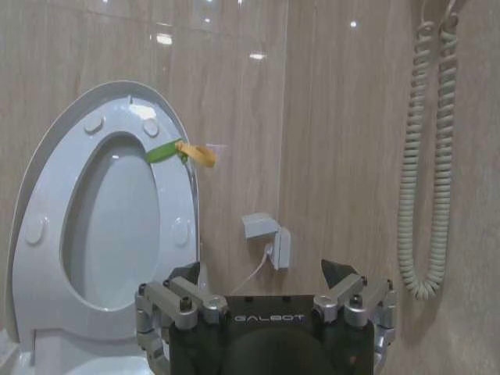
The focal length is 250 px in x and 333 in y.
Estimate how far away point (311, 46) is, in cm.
73.5
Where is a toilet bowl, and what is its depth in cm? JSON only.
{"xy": [105, 226], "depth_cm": 60.6}
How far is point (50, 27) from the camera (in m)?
0.801
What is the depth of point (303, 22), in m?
0.803
